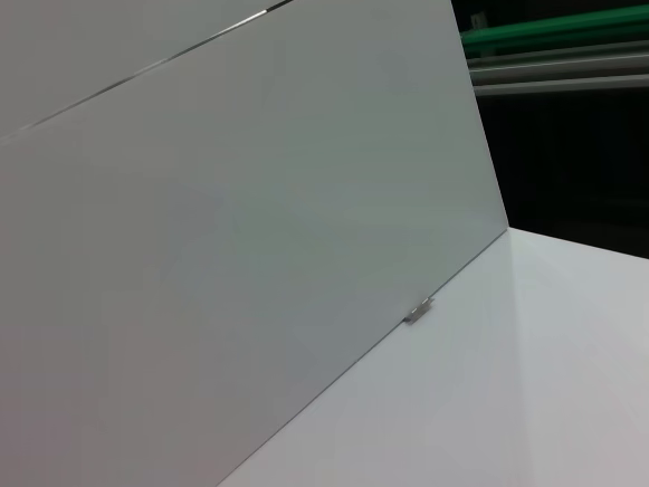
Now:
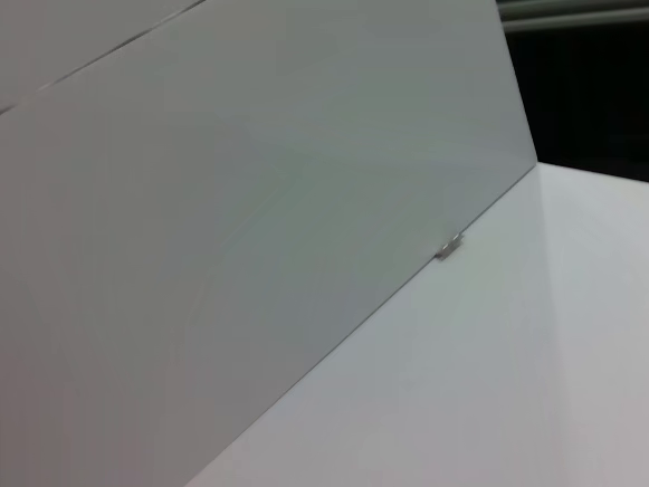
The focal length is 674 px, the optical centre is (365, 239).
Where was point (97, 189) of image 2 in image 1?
[48, 247]
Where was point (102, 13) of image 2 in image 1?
[63, 69]
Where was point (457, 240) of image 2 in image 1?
[426, 304]
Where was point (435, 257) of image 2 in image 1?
[403, 321]
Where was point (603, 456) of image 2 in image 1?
out of view
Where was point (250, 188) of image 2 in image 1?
[212, 247]
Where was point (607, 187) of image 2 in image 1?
[577, 254]
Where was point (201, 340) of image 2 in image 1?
[152, 407]
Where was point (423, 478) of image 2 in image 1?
out of view
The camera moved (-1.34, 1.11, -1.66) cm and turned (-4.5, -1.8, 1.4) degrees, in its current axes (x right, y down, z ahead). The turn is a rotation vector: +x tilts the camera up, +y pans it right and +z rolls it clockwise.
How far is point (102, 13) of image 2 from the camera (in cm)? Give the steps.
In image 1: (63, 69)
Lens distortion: small
With the camera's turn undone = (63, 69) rotated by (4.5, 1.8, -1.4) degrees = (77, 22)
Shift in x = 77 - 102 = -25 px
Pixels from centre = 77 - 365 = -288 px
Depth = (focal length * move right - pixels from centre * move ahead) / shift = (674 * (-1.34) - (-288) * (-1.66)) / (-25) = (-903.16 - 478.08) / (-25) = -1381.24 / (-25) = 55.2 cm
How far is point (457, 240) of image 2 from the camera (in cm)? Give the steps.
In image 1: (426, 304)
Lens distortion: small
With the camera's turn undone = (426, 304) rotated by (4.5, 1.8, -1.4) degrees = (448, 249)
Shift in x = 448 - 457 = -9 px, too small to triangulate
Depth by eye ~ 86.0 cm
